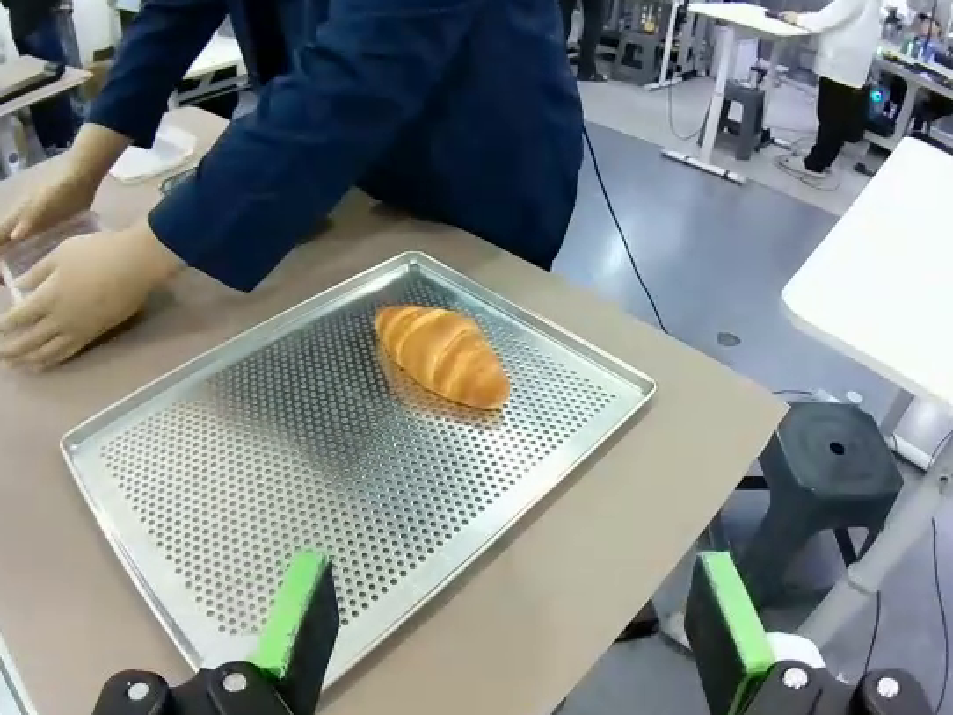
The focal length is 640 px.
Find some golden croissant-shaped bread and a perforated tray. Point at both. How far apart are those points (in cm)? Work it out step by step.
Golden croissant-shaped bread: at (442, 346), depth ≈ 49.1 cm
Perforated tray: at (289, 441), depth ≈ 46.2 cm
Difference across the image ≈ 13.6 cm
Depth difference = 49.1 - 46.2 = 2.9 cm
Distance = √(difference across the image² + depth difference²) = √(13.6² + 2.9²) = 13.9 cm
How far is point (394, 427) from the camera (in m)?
0.482
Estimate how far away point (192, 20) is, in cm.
60.1
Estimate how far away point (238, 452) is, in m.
0.451
